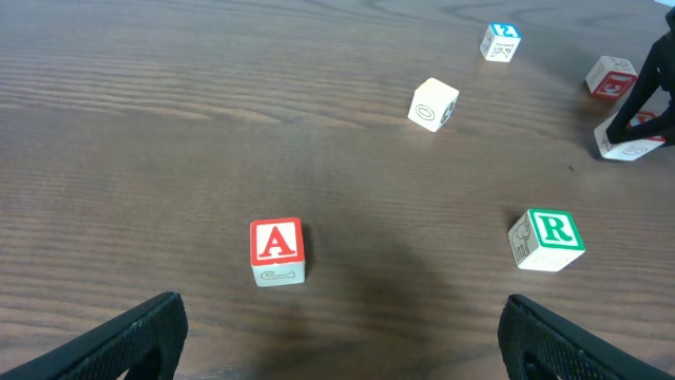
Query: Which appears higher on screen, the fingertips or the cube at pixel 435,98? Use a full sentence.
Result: The cube at pixel 435,98 is higher in the photo.
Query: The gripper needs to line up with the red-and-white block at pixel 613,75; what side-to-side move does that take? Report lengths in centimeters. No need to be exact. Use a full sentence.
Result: To be in line with the red-and-white block at pixel 613,75, the fingertips should slide 28 centimeters to the right.
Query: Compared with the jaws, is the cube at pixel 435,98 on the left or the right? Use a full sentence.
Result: To line up with the cube at pixel 435,98, the gripper must shift right.
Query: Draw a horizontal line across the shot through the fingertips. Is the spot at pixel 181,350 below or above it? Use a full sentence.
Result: In the shot, the spot at pixel 181,350 is below the fingertips.
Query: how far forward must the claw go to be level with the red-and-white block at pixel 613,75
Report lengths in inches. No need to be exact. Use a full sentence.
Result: Looking down the gripper's axis, the fingertips are behind the red-and-white block at pixel 613,75 by 12 inches.
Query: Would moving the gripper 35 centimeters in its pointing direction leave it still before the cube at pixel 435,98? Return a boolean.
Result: false
